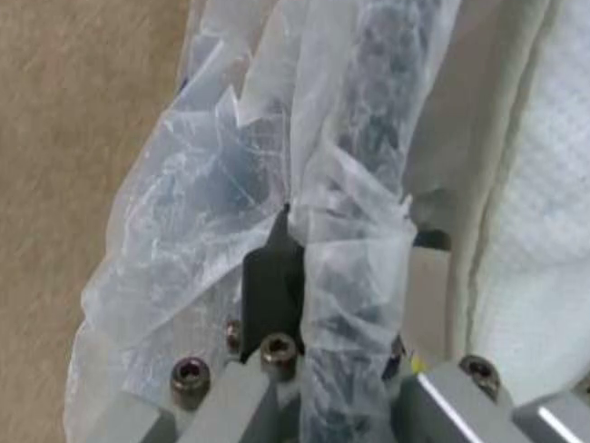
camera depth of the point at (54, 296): 342 millimeters
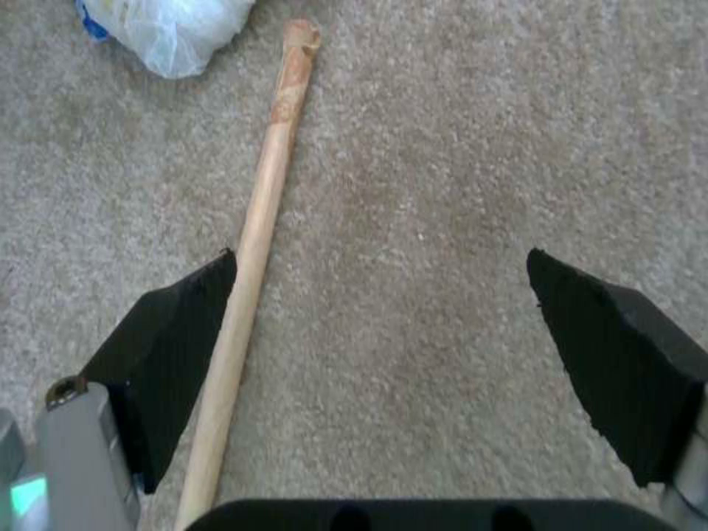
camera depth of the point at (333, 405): 174 millimeters
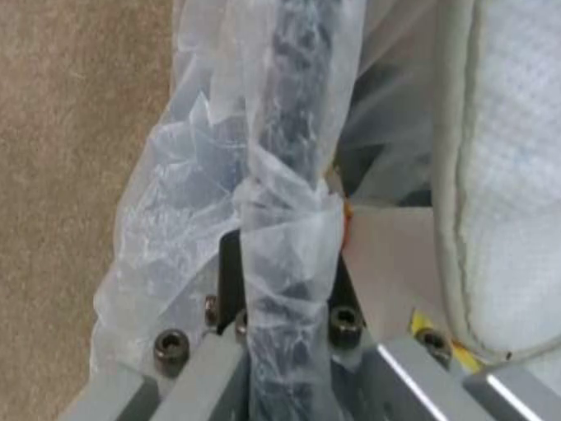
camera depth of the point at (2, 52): 352 millimeters
